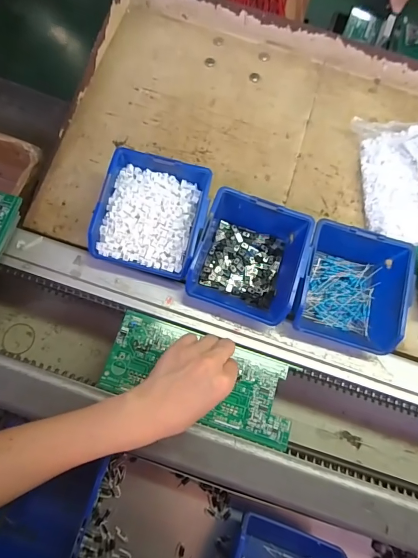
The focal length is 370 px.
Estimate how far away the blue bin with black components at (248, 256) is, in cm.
44.5
